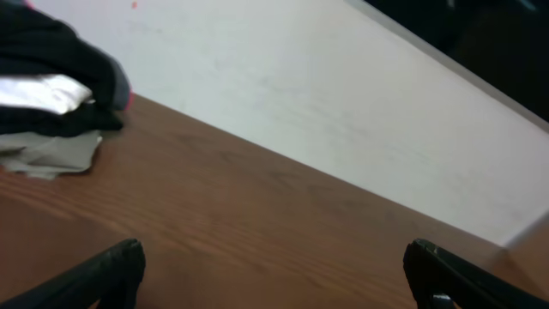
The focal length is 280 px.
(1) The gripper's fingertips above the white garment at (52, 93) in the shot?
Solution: no
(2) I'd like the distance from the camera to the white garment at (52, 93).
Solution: approximately 309 mm
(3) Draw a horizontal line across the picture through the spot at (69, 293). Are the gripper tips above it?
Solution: yes
